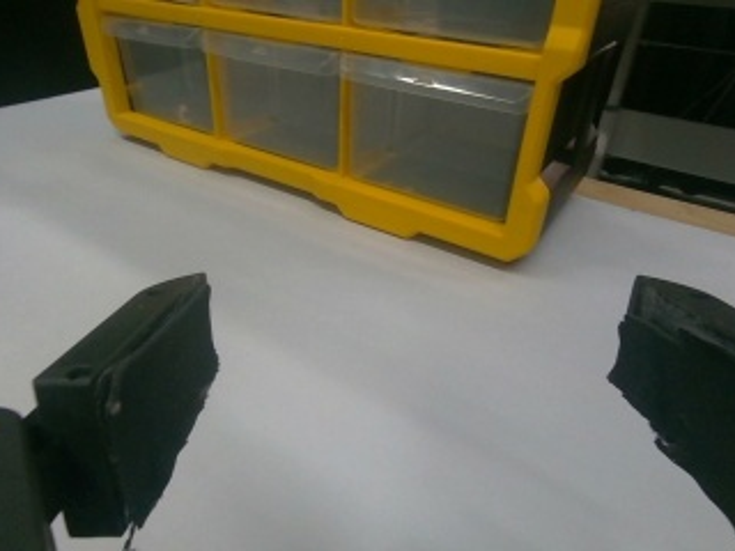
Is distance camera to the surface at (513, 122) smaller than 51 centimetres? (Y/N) Y
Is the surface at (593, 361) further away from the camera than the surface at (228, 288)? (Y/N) N
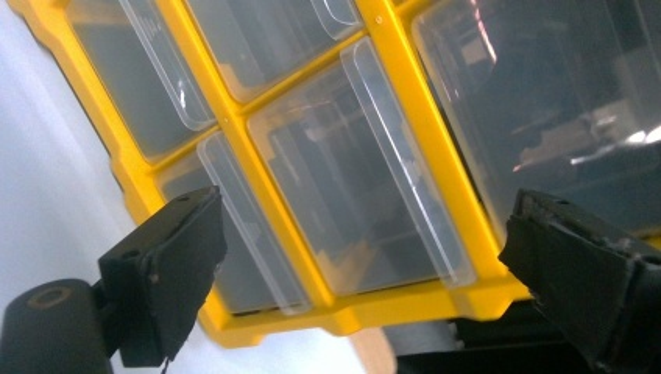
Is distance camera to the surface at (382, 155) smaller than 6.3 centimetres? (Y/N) N
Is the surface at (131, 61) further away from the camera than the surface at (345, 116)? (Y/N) Y
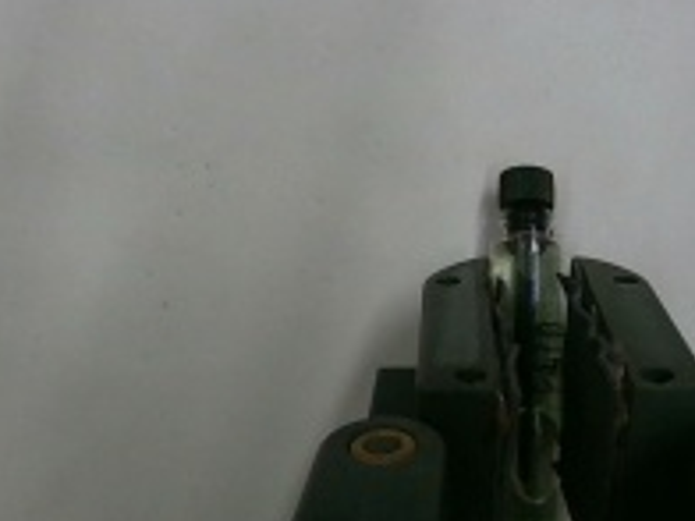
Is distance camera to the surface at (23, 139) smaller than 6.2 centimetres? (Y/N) N
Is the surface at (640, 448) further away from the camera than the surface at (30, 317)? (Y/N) N
